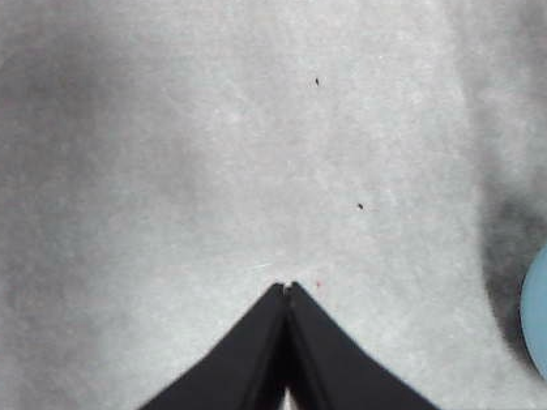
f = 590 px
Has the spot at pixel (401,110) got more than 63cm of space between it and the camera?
No
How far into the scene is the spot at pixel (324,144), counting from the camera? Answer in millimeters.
Approx. 317mm
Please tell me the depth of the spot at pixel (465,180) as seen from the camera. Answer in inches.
Approx. 13.6in
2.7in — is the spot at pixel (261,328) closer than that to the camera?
No
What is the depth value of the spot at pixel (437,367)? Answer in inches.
Approx. 12.5in
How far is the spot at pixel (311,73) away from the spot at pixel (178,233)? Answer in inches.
Approx. 4.5in
